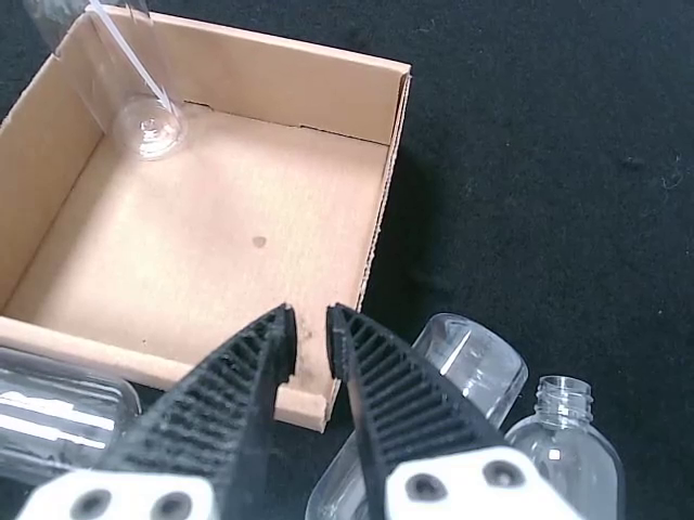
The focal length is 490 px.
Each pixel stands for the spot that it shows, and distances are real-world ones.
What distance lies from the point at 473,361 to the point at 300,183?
0.119 meters

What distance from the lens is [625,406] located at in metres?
0.203

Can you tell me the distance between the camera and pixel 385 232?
235 millimetres

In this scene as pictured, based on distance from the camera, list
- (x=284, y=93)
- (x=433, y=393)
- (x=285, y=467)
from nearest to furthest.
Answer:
1. (x=433, y=393)
2. (x=285, y=467)
3. (x=284, y=93)

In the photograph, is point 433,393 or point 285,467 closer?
point 433,393

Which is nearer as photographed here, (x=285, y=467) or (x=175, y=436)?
(x=175, y=436)

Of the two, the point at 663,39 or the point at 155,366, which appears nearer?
the point at 155,366

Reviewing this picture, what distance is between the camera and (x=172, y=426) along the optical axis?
0.091 meters

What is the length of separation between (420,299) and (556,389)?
6.6 centimetres

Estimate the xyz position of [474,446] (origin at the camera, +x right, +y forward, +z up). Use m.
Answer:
(0.024, 0.087, -0.034)

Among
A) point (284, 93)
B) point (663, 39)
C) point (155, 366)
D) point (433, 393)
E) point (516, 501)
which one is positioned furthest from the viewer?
point (663, 39)

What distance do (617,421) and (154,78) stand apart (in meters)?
0.250

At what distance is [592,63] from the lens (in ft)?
0.912

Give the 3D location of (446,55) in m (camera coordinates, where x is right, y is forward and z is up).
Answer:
(0.060, 0.280, 0.112)

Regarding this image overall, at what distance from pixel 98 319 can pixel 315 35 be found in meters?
0.193

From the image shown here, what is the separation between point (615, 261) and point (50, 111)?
26.4 cm

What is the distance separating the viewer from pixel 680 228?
0.776 feet

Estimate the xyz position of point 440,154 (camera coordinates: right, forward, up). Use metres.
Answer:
(0.051, 0.253, 0.051)

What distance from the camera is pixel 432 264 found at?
22.8 centimetres

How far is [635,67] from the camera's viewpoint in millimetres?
277

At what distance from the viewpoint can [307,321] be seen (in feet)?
0.699

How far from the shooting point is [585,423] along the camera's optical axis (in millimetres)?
175

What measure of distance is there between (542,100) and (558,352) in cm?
13.8
